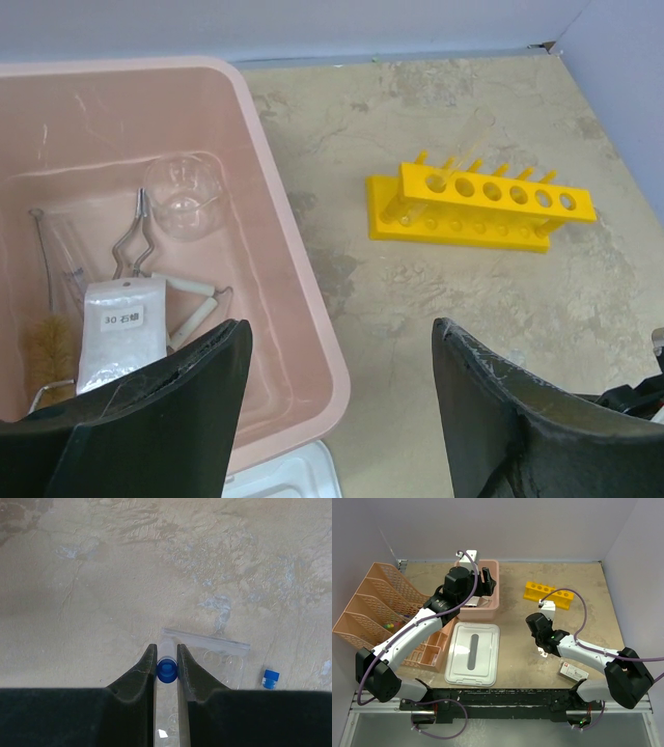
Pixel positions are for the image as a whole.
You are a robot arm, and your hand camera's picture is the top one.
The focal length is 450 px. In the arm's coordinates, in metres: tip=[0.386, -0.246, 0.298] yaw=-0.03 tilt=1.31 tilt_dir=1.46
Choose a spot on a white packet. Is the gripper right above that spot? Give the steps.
White packet: at (121, 332)
Spot straight below the gripper: (257, 418)
Offset right in the image ≈ -0.111 m
Offset up in the image ≈ 0.052 m
Image right, in the arm's axes = (cos(yaw), sin(yaw)) = (cos(-0.03), sin(-0.03)) = (1.000, -0.030)
Image up, in the arm's axes = (-sin(yaw), cos(yaw)) = (0.030, 1.000)
Move = offset right × image right + offset up × image up = -0.111 × (1.000, -0.030) + 0.052 × (0.030, 1.000) = (-0.109, 0.055) m
New position = tip + move = (0.386, -0.246) + (-0.109, 0.055) = (0.277, -0.191) m
Length of the move = √((-0.109)² + 0.055²) = 0.122 m
Lined up (within 0.02 m)? 0.122 ≥ 0.02, so no
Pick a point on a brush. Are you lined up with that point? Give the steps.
Brush: at (51, 348)
Spot straight below the gripper: (257, 418)
Offset right in the image ≈ -0.158 m
Offset up in the image ≈ 0.040 m
Image right, in the arm's axes = (cos(yaw), sin(yaw)) = (cos(-0.03), sin(-0.03)) = (1.000, -0.030)
Image up, in the arm's axes = (-sin(yaw), cos(yaw)) = (0.030, 1.000)
Move = offset right × image right + offset up × image up = -0.158 × (1.000, -0.030) + 0.040 × (0.030, 1.000) = (-0.157, 0.045) m
New position = tip + move = (0.386, -0.246) + (-0.157, 0.045) = (0.229, -0.201) m
Length of the move = √((-0.157)² + 0.045²) = 0.163 m
Lined up (within 0.02 m)? 0.163 ≥ 0.02, so no
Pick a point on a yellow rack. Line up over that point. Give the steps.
Yellow rack: at (482, 203)
Spot straight below the gripper: (257, 418)
Offset right in the image ≈ 0.188 m
Offset up in the image ≈ 0.198 m
Image right, in the arm's axes = (cos(yaw), sin(yaw)) = (cos(-0.03), sin(-0.03)) = (1.000, -0.030)
Image up, in the arm's axes = (-sin(yaw), cos(yaw)) = (0.030, 1.000)
Move = offset right × image right + offset up × image up = 0.188 × (1.000, -0.030) + 0.198 × (0.030, 1.000) = (0.194, 0.192) m
New position = tip + move = (0.386, -0.246) + (0.194, 0.192) = (0.580, -0.054) m
Length of the move = √(0.194² + 0.192²) = 0.273 m
Lined up to begin with (within 0.02 m)? 0.273 ≥ 0.02, so no
